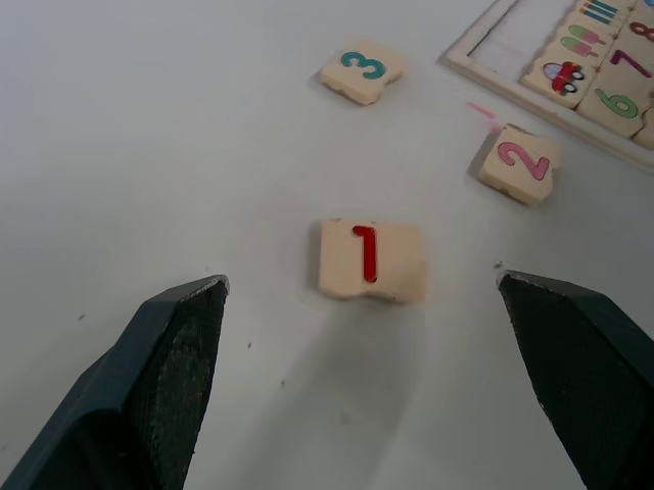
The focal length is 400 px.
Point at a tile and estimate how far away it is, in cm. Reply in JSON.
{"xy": [369, 257], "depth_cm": 13.5}
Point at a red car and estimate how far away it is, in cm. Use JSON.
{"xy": [566, 74], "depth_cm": 19.8}
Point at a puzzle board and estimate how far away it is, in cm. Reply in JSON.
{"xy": [512, 50], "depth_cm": 20.4}
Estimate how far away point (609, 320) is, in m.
0.069
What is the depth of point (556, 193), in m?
0.164
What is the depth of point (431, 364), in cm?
12.3
